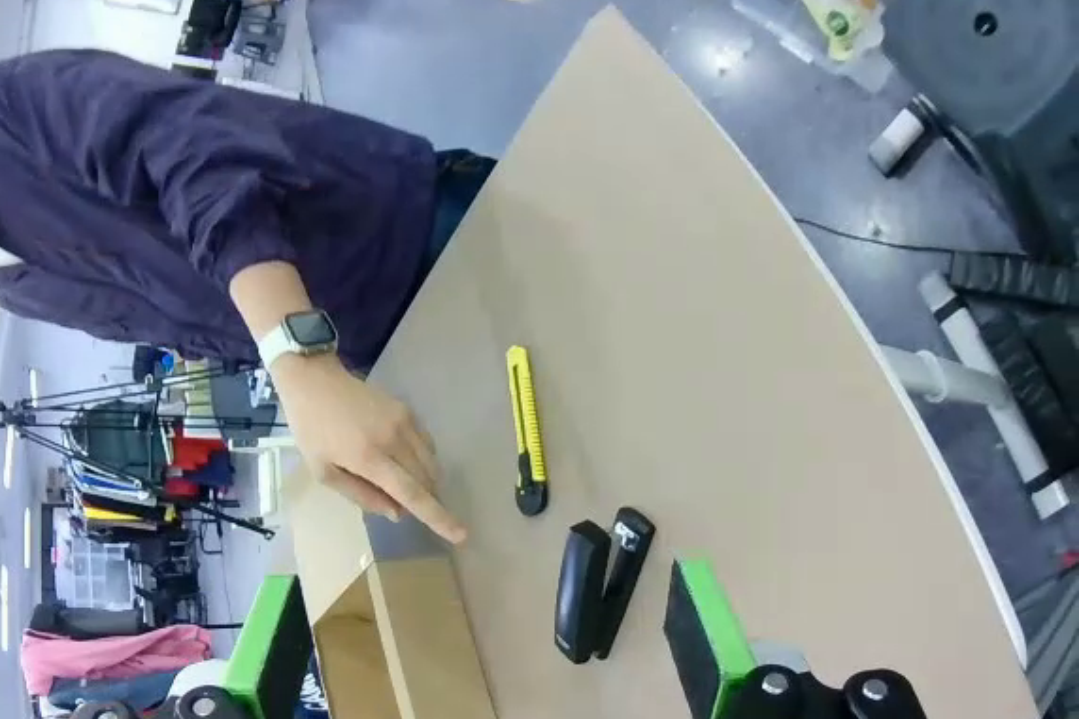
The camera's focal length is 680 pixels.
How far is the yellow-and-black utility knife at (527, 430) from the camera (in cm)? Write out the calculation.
Physical span ≈ 14.2 cm
Edge pixels: (522, 347), (532, 513)
Span in the image = √((532 − 522)² + (513 − 347)²) = 166 px
Distance = focal length × physical span / span in the image = 680 × 14.2 / 166 = 58.2 cm
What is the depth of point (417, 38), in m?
2.720
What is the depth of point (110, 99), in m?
0.619
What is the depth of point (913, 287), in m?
1.011
